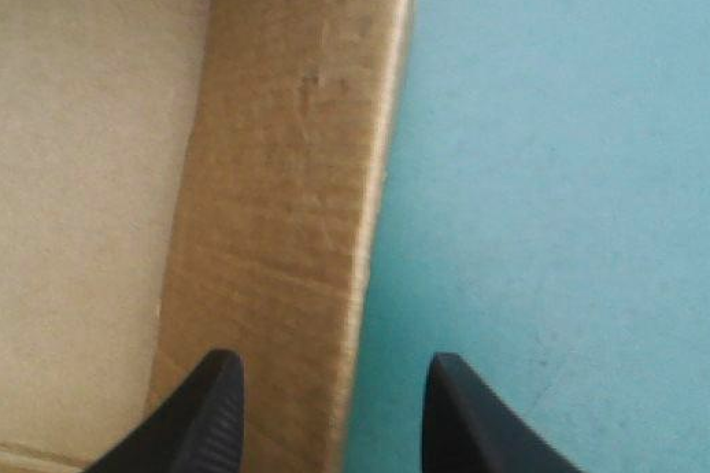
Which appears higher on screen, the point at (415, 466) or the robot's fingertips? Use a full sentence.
The robot's fingertips are higher in the frame.
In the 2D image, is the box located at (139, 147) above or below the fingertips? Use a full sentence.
In the 2D image, the box located at (139, 147) is above the fingertips.
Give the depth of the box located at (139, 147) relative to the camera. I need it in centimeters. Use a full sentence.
The distance between the lens and the box located at (139, 147) is 23.8 cm.
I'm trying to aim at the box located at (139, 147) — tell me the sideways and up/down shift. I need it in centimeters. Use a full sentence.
To point right at the box located at (139, 147), I need to shift 6.7 cm to the left and 1.4 cm up.
